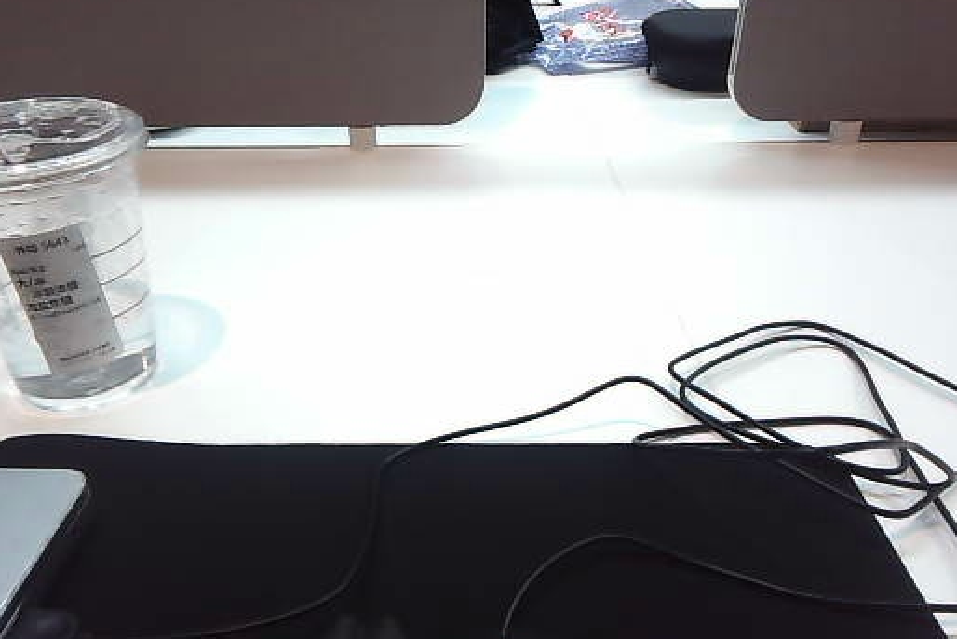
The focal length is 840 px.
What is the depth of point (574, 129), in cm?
75.4
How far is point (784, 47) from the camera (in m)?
0.658
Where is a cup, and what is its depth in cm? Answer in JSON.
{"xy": [32, 179], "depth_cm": 32.8}
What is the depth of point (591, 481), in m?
0.332
